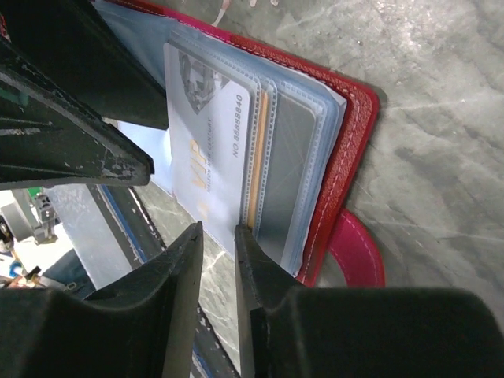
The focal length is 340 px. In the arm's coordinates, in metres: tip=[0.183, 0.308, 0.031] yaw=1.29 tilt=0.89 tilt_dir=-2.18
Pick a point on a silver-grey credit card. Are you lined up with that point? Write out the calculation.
Silver-grey credit card: pixel (213, 150)
Going straight down, the gripper lands at: (250, 211)
Offset right in the image ≈ -0.009 m
Offset up in the image ≈ 0.034 m
Image right, in the arm's axes = (cos(yaw), sin(yaw)) = (cos(1.29), sin(1.29)) = (0.277, 0.961)
Image up, in the arm's axes = (-sin(yaw), cos(yaw)) = (-0.961, 0.277)
Move = offset right * image right + offset up * image up = -0.009 * (0.277, 0.961) + 0.034 * (-0.961, 0.277) = (-0.035, 0.001) m
Goal = tip + move = (0.183, 0.308) + (-0.035, 0.001) = (0.148, 0.309) m
Length of the move = sqrt((-0.035)^2 + 0.001^2) = 0.035 m
Lined up (within 0.02 m)? 0.035 >= 0.02, so no
